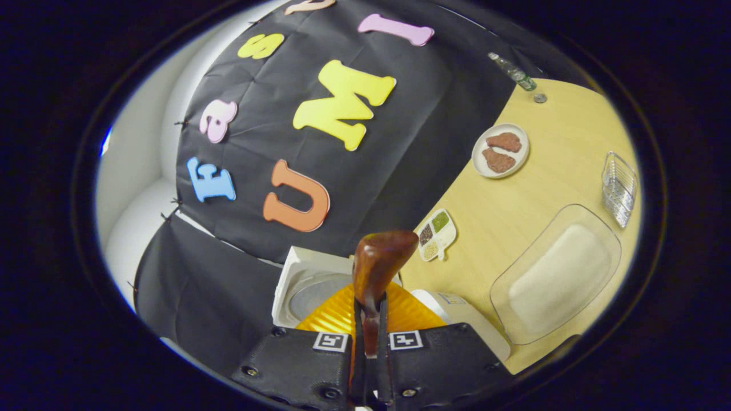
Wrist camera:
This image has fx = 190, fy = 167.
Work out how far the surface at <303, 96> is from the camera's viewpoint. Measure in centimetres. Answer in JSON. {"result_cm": 56.2}
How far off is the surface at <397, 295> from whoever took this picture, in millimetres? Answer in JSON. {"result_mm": 111}
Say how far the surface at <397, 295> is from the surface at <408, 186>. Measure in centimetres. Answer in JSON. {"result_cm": 65.7}
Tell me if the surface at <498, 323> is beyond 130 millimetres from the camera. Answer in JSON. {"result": true}
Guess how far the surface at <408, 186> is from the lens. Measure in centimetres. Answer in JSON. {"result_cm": 72.9}
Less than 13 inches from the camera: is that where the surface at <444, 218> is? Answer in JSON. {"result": false}
